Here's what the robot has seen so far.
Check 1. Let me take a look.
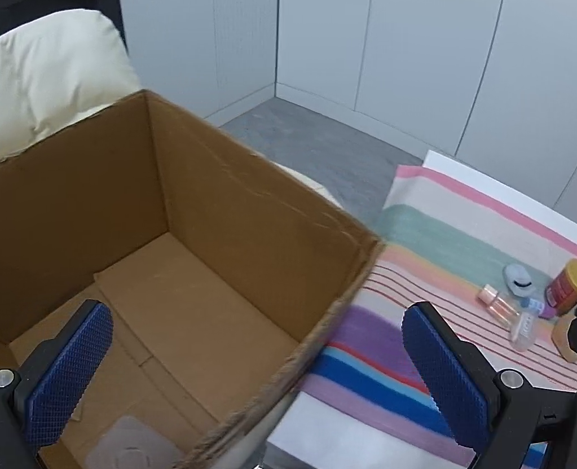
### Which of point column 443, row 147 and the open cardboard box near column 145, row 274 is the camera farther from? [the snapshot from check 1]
point column 443, row 147

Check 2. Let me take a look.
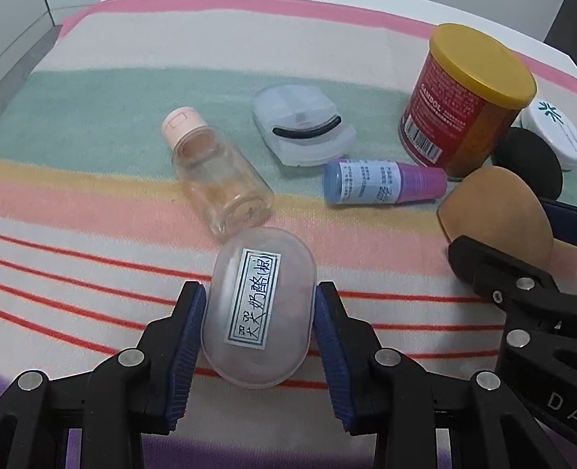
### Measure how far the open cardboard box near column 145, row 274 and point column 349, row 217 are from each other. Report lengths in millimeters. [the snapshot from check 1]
296mm

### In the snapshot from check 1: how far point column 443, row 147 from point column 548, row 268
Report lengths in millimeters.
944mm

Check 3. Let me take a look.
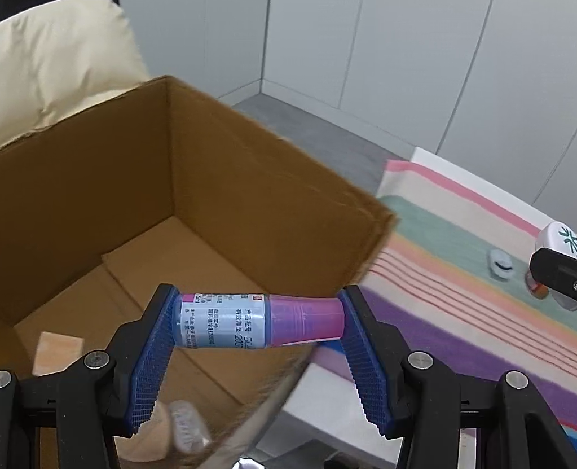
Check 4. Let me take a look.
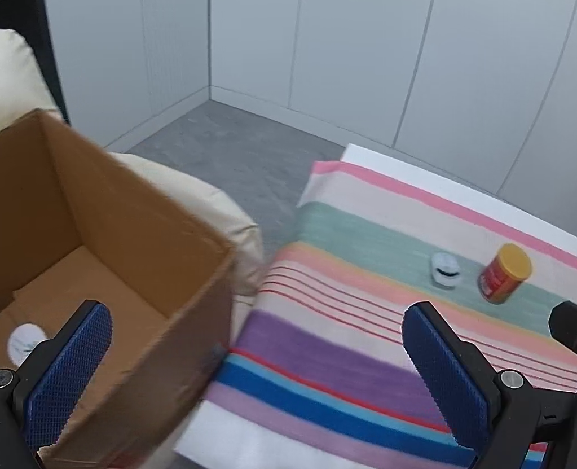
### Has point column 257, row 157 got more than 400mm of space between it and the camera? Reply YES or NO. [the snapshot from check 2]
NO

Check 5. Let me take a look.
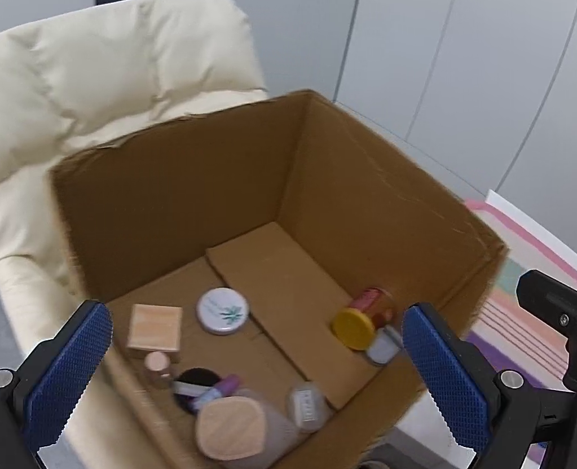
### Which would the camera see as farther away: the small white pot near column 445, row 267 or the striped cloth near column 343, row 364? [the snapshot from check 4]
the small white pot

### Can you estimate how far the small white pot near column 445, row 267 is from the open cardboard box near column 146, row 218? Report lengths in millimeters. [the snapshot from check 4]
357mm

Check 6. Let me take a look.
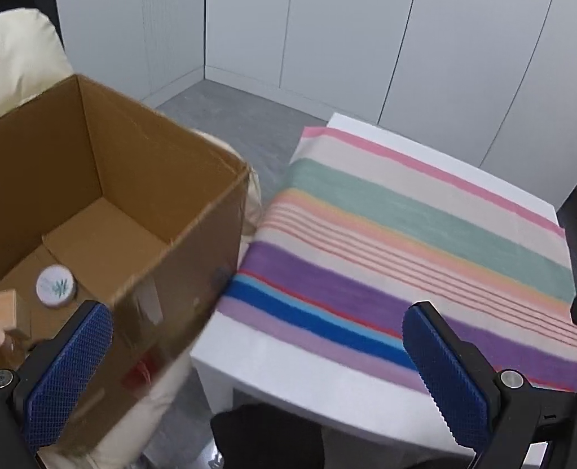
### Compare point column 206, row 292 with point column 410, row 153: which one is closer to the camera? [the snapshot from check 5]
point column 206, row 292

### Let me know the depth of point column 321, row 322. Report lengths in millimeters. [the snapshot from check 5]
428mm

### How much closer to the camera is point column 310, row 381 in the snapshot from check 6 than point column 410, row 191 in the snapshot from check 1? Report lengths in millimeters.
166mm

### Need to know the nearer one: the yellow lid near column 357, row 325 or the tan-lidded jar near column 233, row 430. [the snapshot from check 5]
the tan-lidded jar

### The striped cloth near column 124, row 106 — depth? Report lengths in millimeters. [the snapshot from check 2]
170mm

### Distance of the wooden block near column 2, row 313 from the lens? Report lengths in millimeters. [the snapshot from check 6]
300mm

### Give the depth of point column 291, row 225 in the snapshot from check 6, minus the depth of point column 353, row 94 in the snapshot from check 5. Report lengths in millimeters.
-1086mm

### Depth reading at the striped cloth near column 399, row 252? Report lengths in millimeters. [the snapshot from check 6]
470mm

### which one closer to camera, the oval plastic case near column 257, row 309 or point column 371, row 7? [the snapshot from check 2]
the oval plastic case near column 257, row 309

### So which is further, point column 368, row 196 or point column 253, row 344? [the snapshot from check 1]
point column 368, row 196

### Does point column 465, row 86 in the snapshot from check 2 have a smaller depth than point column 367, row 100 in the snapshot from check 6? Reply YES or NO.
YES

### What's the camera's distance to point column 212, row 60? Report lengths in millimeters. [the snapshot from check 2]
194mm

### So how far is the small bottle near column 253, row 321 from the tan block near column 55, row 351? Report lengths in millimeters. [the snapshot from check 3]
296mm

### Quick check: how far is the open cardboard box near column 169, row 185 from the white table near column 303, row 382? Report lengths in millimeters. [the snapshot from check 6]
264mm

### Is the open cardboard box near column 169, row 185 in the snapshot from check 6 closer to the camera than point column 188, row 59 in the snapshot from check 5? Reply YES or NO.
YES

